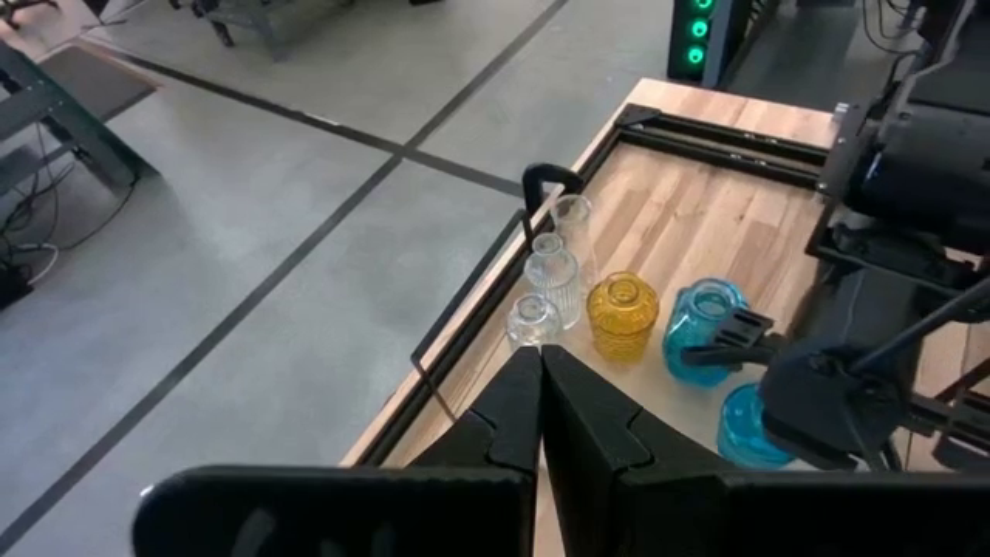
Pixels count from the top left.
Q: How wide does the amber vase measure? Give it in millimetres.
A: Approximately 67 millimeters.
Q: distance camera the amber vase
Give it in millimetres.
A: The camera is 488 millimeters from the amber vase.
